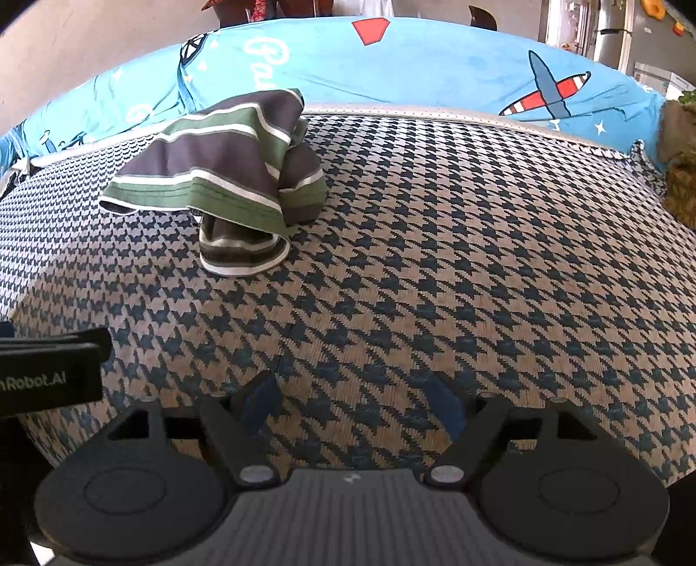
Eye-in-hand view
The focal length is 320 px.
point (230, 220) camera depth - 19.9 centimeters
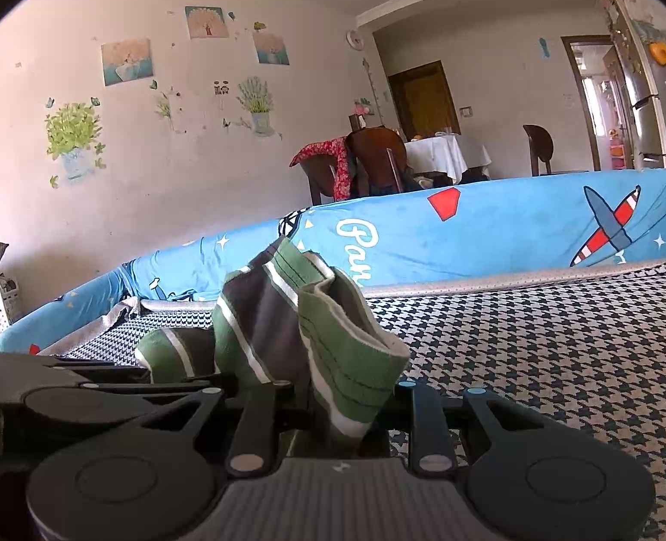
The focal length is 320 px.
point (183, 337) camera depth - 18.4 centimeters
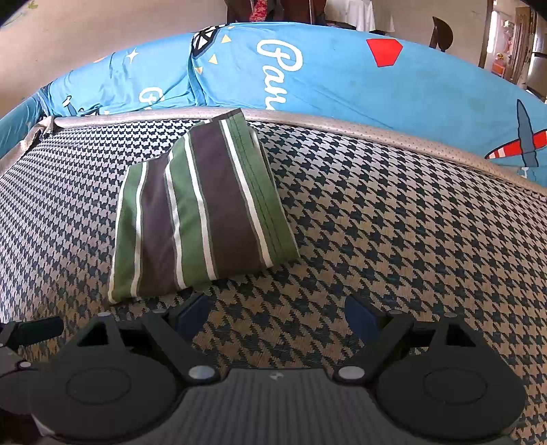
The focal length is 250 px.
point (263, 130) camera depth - 37.6 centimeters
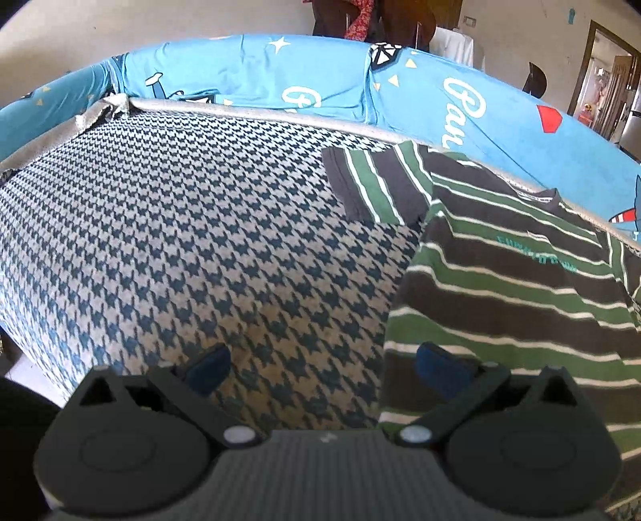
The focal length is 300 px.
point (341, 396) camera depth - 18.3 centimeters
